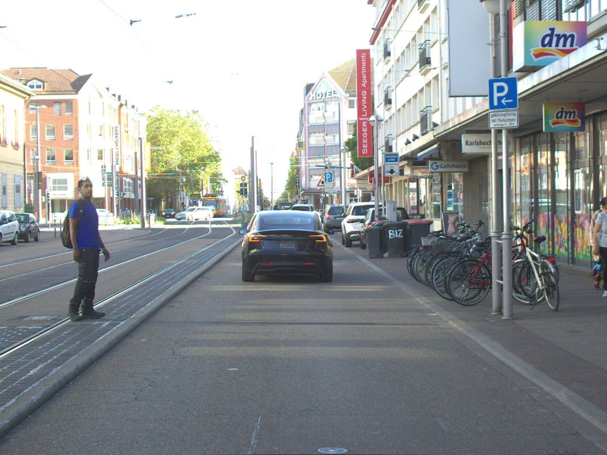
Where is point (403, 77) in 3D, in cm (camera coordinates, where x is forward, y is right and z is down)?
(7658, 592, -881)

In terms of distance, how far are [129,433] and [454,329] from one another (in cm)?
839

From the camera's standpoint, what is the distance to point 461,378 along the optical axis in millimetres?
11899

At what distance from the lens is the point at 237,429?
919cm

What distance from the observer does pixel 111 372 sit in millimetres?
12113

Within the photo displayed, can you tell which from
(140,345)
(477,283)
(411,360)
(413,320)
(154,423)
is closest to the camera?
(154,423)

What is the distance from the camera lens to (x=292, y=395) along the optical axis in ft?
35.7

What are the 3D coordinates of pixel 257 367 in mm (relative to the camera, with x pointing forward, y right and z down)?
(12592, -445, 1346)

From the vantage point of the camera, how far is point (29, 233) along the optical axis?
60317mm

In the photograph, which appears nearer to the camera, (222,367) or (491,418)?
(491,418)

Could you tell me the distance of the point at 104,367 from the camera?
493 inches

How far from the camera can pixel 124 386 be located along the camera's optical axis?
37.3 feet

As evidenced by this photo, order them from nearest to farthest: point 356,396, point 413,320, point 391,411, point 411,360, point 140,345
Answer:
point 391,411, point 356,396, point 411,360, point 140,345, point 413,320

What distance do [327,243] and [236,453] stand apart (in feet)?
55.8

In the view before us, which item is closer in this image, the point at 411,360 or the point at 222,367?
the point at 222,367

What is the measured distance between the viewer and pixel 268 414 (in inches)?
388

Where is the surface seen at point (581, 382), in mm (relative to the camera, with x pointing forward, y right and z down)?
(11576, 2477, 1371)

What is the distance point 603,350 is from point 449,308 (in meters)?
6.23

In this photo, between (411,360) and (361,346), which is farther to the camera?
(361,346)

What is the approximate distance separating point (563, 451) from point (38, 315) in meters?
11.1

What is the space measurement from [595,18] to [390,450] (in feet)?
65.3

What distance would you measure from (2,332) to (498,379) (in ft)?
21.5

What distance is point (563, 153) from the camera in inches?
1199
